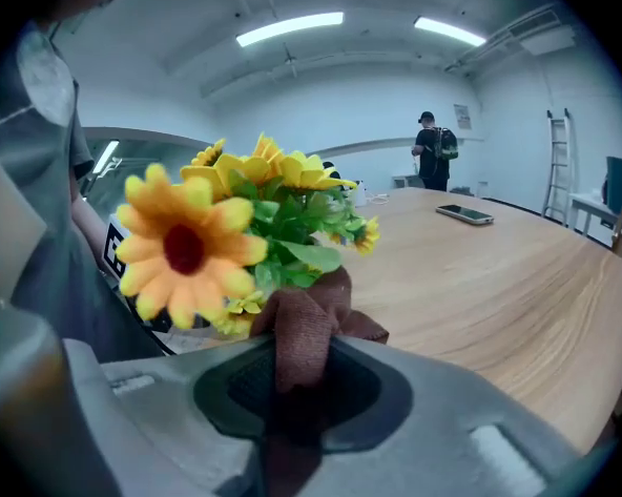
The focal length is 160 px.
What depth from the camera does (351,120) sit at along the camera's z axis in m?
2.457

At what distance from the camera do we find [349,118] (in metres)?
2.443

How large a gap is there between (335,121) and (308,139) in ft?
2.007

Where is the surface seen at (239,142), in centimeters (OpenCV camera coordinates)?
(-143.1, -214.5, 269.6)

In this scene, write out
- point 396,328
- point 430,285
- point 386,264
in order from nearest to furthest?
point 396,328 → point 430,285 → point 386,264

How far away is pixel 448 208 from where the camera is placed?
38.3cm

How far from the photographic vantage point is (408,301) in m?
0.159

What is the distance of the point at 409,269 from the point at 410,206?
1.431ft

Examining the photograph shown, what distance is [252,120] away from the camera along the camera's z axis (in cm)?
250.8

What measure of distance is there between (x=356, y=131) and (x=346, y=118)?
0.322m

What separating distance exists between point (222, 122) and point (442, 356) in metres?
4.071

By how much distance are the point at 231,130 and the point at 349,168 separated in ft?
8.171

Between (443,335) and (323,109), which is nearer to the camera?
(443,335)

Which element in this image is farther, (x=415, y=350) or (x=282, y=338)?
(x=415, y=350)

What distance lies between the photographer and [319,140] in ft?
8.723

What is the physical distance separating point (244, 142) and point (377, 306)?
3623 mm

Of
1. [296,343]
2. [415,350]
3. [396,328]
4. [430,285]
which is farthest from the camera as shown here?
[430,285]

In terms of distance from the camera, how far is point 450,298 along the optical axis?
0.140 m

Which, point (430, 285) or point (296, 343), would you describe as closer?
point (296, 343)

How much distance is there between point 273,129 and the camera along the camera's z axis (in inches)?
102.16

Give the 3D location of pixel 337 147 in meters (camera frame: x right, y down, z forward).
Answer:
(0.514, -1.931, 2.738)

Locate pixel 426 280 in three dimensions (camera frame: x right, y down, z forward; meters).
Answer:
(0.151, 0.040, 0.180)

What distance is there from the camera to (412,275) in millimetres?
197
